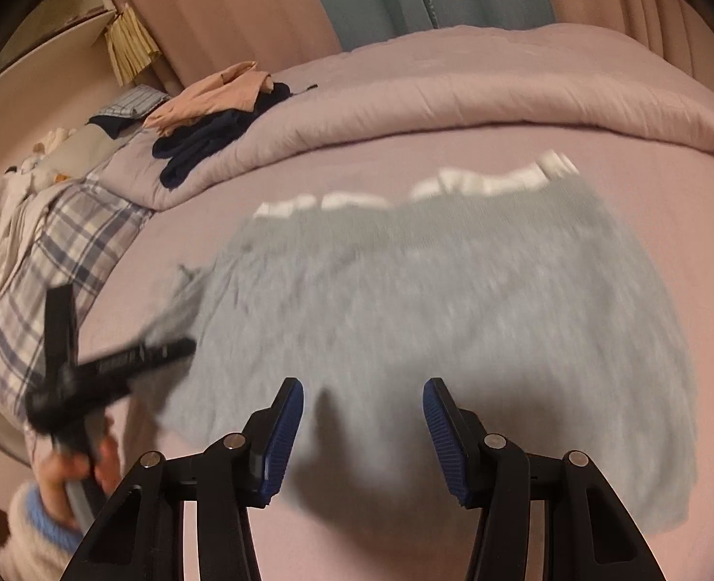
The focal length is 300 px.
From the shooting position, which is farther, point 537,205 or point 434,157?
point 434,157

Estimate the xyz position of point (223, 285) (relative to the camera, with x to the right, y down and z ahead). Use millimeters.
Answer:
(-118, -6, 246)

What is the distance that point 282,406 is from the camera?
0.311 ft

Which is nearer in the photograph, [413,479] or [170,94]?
[413,479]

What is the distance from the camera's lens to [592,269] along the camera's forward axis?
133mm

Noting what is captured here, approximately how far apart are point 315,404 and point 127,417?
0.823 ft

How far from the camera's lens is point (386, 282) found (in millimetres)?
178

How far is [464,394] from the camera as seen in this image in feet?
0.434

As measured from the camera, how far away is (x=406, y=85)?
334mm

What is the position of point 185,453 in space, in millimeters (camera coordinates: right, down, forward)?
(-138, 126, 181)

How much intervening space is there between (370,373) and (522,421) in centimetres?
8.1

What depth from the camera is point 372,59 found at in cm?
59.4

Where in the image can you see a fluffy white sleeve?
(36, 551)

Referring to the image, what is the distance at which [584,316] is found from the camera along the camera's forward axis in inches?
5.10

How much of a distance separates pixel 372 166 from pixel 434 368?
0.915ft

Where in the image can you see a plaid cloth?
(60, 239)

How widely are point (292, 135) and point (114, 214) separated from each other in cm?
52.8

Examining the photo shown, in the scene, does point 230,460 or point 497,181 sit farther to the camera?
point 497,181

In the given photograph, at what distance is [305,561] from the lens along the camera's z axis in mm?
110

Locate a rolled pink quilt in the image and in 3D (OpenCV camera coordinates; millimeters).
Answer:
(412, 119), at (70, -224, 339)
